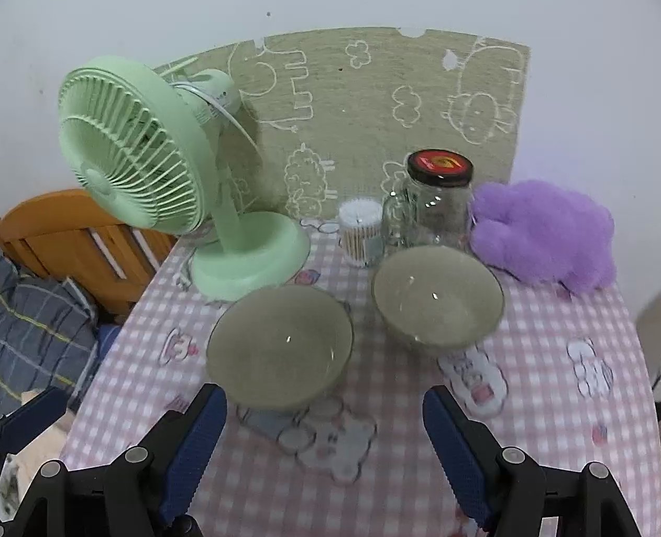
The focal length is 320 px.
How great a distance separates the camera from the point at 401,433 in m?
0.259

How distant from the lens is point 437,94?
0.338 meters

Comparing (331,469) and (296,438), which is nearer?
(331,469)

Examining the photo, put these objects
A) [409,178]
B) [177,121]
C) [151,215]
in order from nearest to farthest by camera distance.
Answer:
1. [177,121]
2. [151,215]
3. [409,178]

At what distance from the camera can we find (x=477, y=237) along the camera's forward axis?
1.235 ft

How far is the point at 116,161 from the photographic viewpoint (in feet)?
0.694

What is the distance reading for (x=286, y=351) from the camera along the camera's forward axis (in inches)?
11.98

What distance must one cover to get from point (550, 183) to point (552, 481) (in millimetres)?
408

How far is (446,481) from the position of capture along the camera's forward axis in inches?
8.66

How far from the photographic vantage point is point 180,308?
39.8 centimetres

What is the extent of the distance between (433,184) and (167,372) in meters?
0.357

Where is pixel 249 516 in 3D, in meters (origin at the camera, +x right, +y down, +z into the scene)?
(-0.071, 0.212, 0.212)

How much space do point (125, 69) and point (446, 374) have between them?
0.391 m

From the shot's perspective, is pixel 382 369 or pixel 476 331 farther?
pixel 382 369

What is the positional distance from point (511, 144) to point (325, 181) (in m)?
0.269

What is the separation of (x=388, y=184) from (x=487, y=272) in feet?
0.666

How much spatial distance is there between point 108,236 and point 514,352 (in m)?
0.780

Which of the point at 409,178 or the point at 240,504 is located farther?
the point at 409,178

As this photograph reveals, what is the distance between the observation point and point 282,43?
0.325m

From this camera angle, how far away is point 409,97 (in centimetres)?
35.0

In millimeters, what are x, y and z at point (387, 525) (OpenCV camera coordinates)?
(49, 207, 199)

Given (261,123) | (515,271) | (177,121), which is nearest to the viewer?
(177,121)

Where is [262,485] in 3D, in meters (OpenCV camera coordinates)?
(-0.060, 0.190, 0.233)
